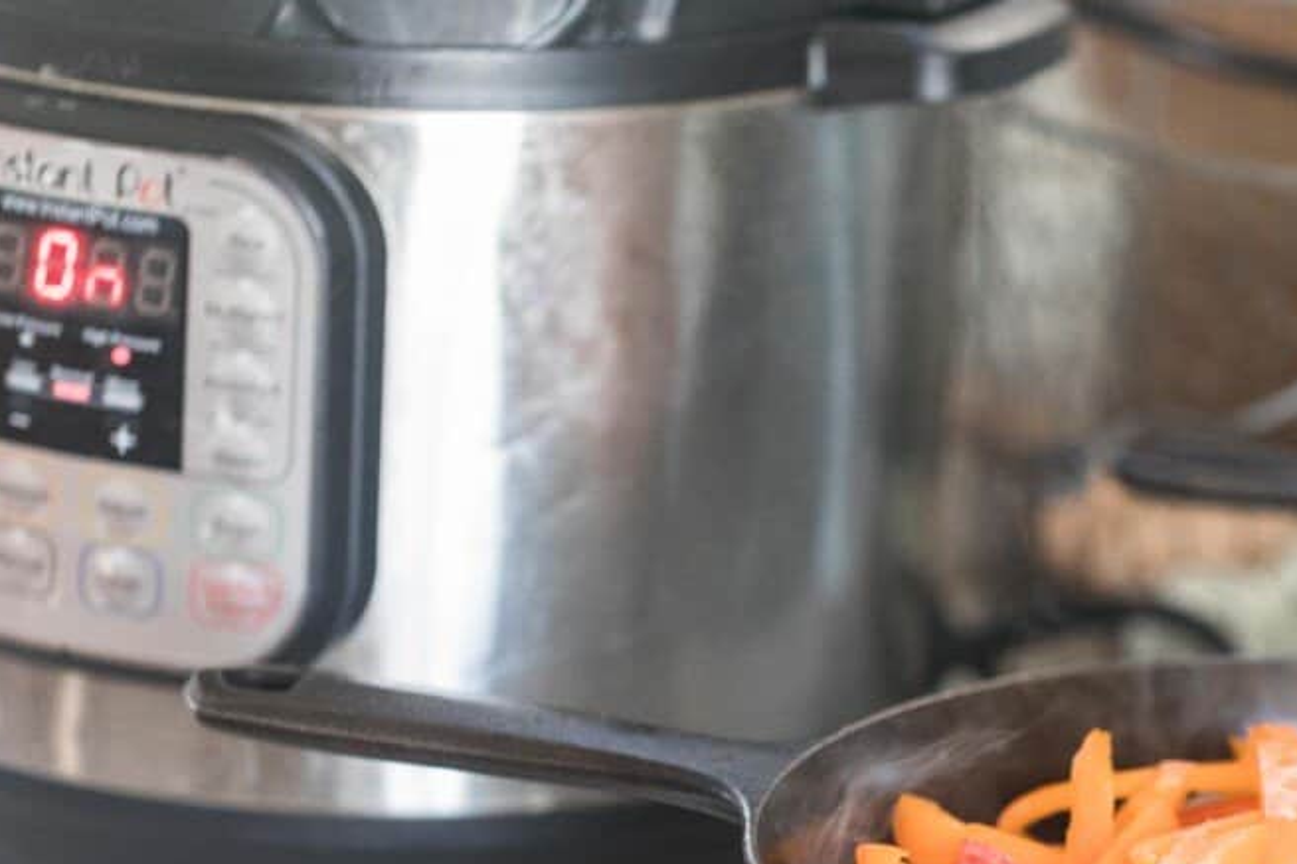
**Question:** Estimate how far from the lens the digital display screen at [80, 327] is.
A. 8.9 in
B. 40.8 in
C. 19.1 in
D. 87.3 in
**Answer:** B.

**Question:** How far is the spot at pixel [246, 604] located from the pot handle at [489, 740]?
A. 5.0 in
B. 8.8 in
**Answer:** A.

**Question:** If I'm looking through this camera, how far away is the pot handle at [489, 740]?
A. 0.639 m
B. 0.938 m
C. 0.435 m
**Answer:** B.

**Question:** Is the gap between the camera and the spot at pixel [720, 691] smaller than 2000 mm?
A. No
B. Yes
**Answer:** B.

